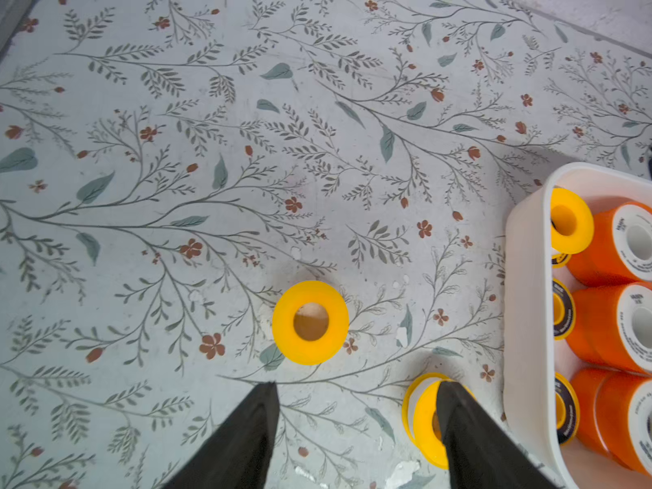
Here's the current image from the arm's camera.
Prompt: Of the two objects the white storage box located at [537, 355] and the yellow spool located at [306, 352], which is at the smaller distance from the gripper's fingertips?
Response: The yellow spool.

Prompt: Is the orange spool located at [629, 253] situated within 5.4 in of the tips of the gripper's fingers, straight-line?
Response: No.

